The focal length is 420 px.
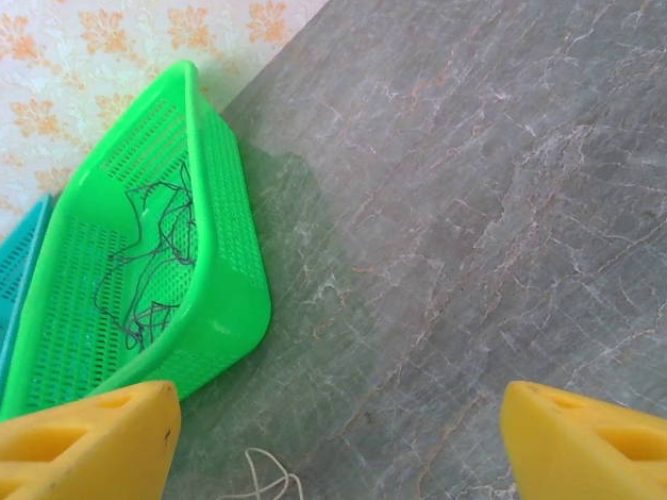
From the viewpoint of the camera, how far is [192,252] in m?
0.449

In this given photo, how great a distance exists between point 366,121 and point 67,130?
410 mm

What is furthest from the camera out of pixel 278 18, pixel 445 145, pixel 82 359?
pixel 278 18

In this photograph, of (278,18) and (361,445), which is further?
(278,18)

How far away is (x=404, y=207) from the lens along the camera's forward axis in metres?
0.300

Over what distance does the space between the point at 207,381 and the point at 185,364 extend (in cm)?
5.4

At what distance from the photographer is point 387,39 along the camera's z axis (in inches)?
15.82

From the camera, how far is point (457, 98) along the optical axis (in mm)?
313

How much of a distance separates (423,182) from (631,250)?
5.38 inches

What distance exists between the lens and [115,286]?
486mm

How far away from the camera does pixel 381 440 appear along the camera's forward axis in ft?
0.785

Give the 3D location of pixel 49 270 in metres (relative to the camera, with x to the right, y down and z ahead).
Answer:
(-0.304, 0.022, 0.445)

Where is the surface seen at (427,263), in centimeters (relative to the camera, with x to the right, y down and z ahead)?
(6.1, 0.9, 26.9)

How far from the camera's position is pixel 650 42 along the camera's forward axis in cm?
23.8

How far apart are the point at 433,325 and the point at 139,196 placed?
0.460m

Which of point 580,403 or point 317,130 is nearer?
point 580,403

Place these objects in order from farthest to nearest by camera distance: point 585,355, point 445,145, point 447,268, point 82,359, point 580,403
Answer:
point 82,359, point 445,145, point 447,268, point 585,355, point 580,403

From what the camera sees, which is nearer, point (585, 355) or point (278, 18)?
point (585, 355)

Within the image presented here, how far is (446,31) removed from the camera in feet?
1.158

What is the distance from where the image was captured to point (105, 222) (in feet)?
1.757

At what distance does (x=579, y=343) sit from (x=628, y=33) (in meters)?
0.195

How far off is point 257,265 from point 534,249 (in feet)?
0.693

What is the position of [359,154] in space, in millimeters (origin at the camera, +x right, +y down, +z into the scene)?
(22, -82, 356)
